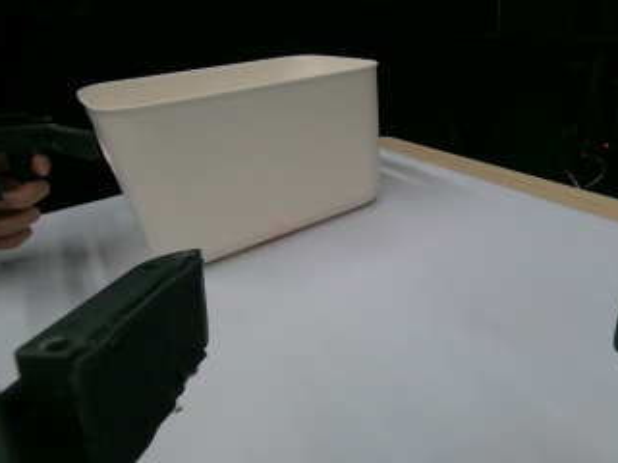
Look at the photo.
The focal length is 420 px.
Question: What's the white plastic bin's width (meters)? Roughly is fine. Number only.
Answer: 0.24

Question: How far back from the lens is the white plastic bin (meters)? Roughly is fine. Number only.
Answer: 0.35

